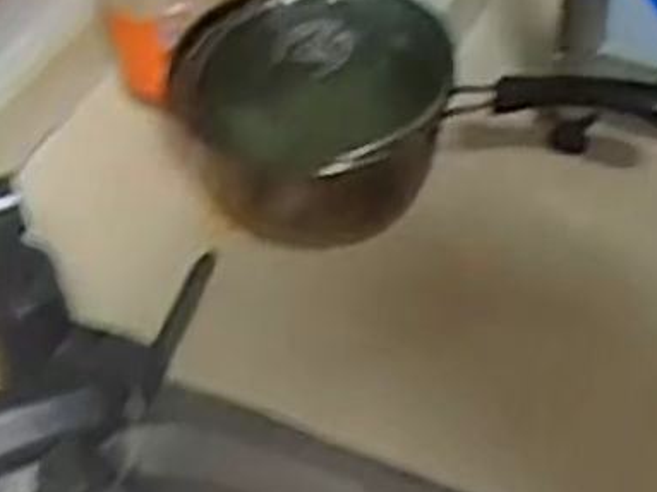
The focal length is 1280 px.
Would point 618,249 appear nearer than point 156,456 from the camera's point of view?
No

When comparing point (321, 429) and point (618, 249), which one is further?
point (618, 249)

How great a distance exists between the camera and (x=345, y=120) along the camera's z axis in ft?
2.511

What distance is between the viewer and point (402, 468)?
2.164ft

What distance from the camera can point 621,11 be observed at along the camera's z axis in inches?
29.29

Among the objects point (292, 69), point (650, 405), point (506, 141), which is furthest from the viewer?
point (506, 141)

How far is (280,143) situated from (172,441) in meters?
0.204

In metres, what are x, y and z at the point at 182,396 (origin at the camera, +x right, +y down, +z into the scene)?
(-0.077, 0.080, 0.690)

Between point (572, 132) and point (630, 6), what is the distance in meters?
0.097

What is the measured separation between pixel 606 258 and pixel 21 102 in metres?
0.376

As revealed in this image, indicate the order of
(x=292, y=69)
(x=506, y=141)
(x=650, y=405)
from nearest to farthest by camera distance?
1. (x=650, y=405)
2. (x=292, y=69)
3. (x=506, y=141)

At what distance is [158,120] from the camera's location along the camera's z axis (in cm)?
85.9

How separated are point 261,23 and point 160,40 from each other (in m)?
0.111

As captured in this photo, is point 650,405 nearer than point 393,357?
Yes

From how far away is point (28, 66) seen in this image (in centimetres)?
79.2

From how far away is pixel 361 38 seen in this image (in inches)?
28.25

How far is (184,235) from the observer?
89.4 centimetres

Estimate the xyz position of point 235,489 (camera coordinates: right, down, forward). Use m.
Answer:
(-0.049, 0.128, 0.680)

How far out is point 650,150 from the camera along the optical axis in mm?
812

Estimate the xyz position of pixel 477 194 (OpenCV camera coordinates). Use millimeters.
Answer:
(94, -32, 800)

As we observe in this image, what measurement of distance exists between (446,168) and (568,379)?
203mm

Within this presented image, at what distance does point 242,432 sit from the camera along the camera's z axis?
0.678 metres

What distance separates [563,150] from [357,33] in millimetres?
178
